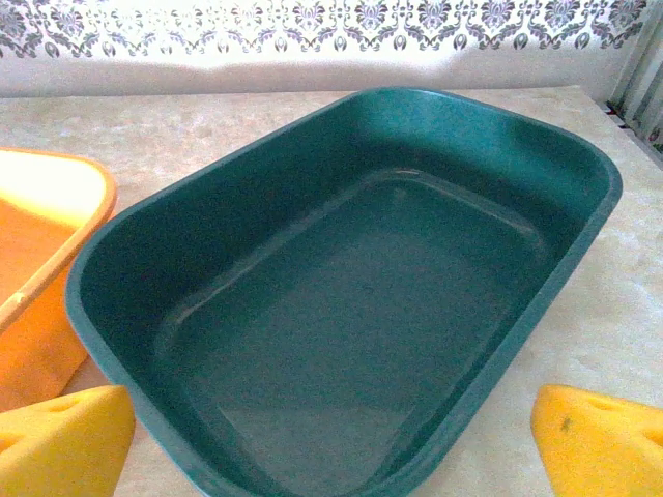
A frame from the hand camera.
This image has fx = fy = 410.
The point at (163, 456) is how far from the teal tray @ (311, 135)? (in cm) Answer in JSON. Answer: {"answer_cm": 18.4}
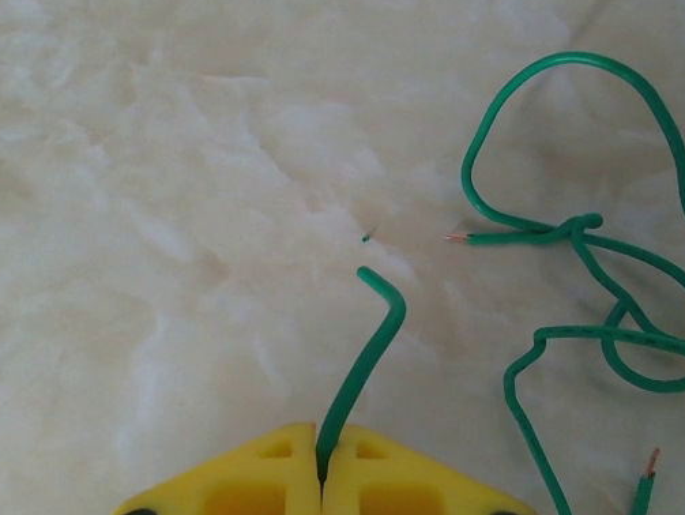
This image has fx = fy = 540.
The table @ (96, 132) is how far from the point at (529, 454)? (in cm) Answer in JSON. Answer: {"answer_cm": 16.4}
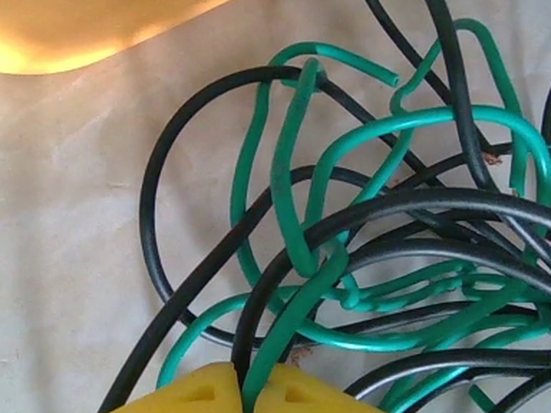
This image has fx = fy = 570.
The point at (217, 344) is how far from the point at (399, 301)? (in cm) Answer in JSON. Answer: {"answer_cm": 4.5}
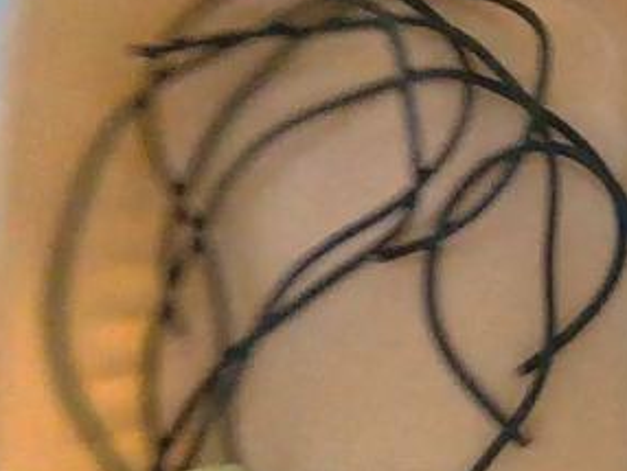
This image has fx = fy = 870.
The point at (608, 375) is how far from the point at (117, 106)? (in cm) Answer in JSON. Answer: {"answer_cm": 15.0}
